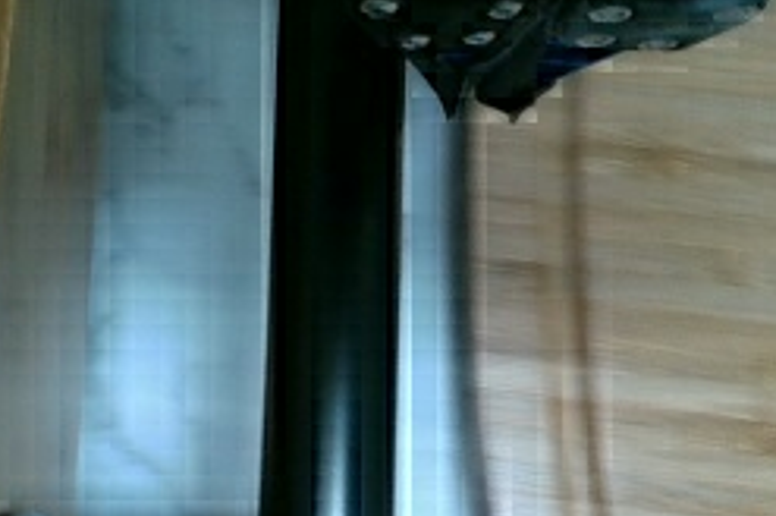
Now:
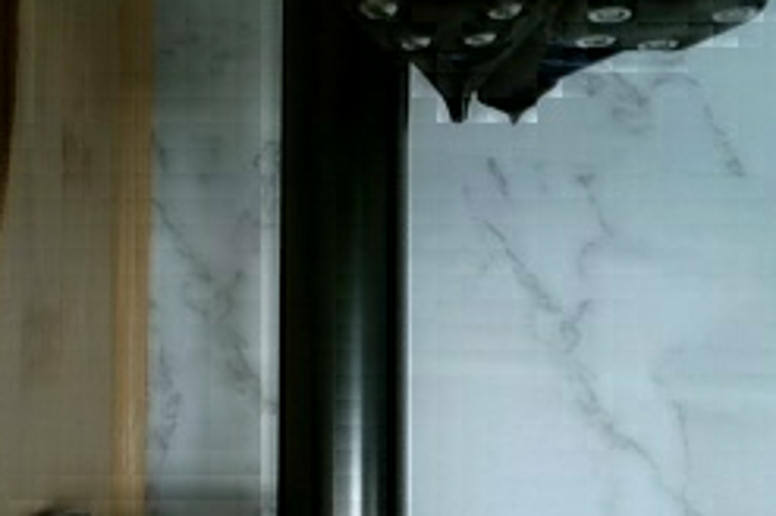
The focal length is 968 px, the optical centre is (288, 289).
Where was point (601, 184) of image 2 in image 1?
[125, 197]
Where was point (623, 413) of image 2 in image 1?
[132, 430]
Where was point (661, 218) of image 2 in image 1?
[182, 234]
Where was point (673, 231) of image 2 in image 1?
[194, 247]
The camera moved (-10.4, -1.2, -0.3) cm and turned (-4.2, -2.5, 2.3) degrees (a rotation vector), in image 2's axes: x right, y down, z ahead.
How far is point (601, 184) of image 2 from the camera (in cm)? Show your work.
In image 1: (125, 197)
Lens distortion: small
With the camera's turn undone = (125, 197) rotated by (4.2, 2.5, -2.3) degrees = (162, 131)
Disparity in x = 162 − 601 = -439 px
Pixels from centre = 162 − 288 = -126 px
Depth = (focal length × move right − pixels from centre × move ahead) ÷ disparity = (968 × (-10.4) − (-126) × (-0.3)) ÷ (-439) = (-10067.2 − 37.8) ÷ (-439) = -10105 ÷ (-439) = 23.0 cm
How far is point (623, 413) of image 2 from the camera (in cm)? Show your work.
In image 1: (132, 430)
Lens distortion: small
With the camera's turn undone = (132, 430) rotated by (4.2, 2.5, -2.3) degrees = (180, 363)
Disparity in x = 180 − 623 = -443 px
Pixels from centre = 180 − 288 = -108 px
Depth = (focal length × move right − pixels from centre × move ahead) ÷ disparity = (968 × (-10.4) − (-108) × (-0.3)) ÷ (-443) = (-10067.2 − 32.4) ÷ (-443) = -10099.6 ÷ (-443) = 22.8 cm
